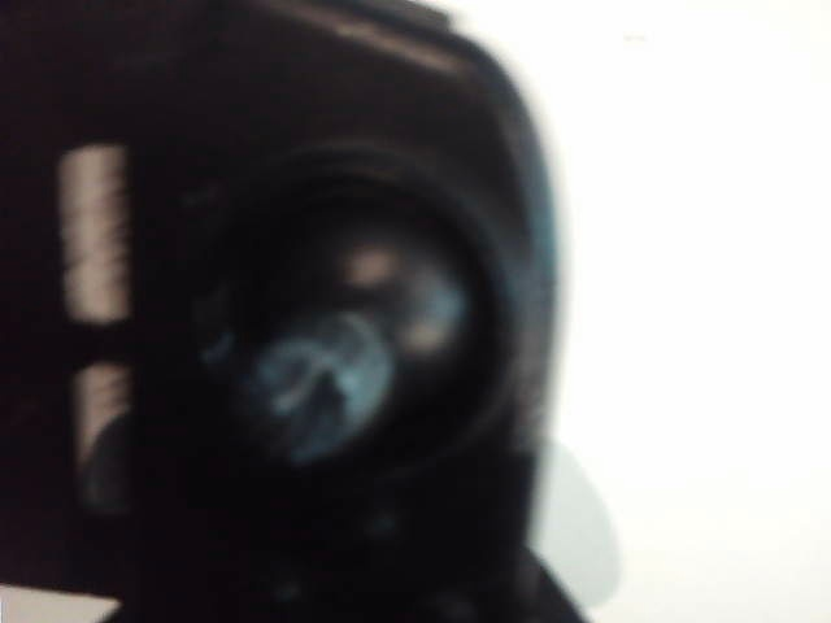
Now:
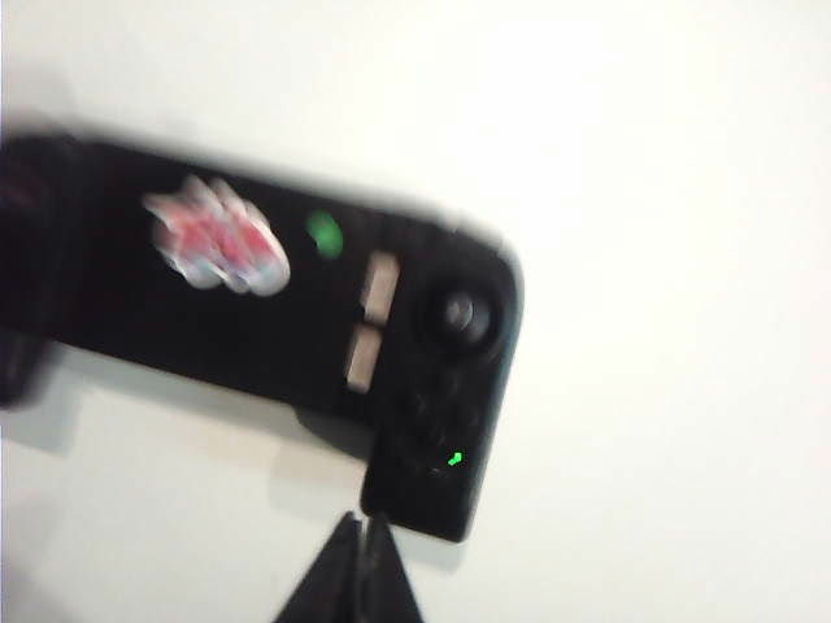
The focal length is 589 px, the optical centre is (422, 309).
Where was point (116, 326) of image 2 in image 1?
out of view
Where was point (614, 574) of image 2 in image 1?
out of view
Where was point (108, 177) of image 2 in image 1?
out of view
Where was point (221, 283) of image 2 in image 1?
out of view
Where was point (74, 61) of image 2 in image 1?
out of view
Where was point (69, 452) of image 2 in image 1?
out of view
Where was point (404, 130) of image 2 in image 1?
out of view
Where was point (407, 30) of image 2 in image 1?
out of view
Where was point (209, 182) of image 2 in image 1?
out of view
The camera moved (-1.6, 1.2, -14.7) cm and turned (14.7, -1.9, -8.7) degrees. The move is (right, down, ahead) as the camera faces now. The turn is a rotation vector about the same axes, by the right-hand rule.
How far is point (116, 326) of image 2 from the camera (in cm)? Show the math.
In image 1: out of view, so can't triangulate
Depth ≈ 22.6 cm
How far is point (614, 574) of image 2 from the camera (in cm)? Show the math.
In image 1: out of view, so can't triangulate
Depth ≈ 24.1 cm
